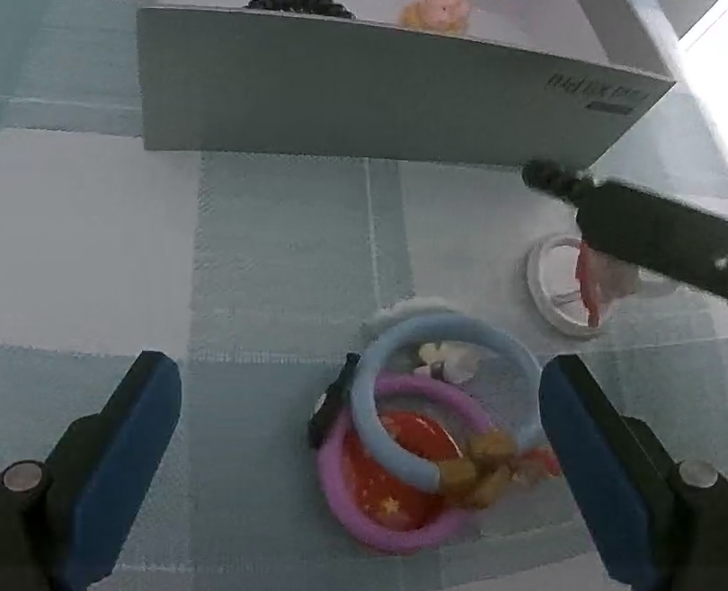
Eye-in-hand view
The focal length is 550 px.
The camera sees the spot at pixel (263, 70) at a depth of 6 in.
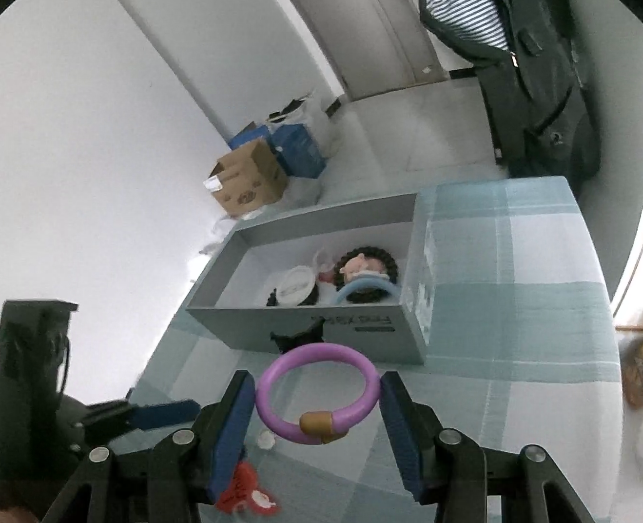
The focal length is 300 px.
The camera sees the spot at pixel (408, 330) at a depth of 6 in.
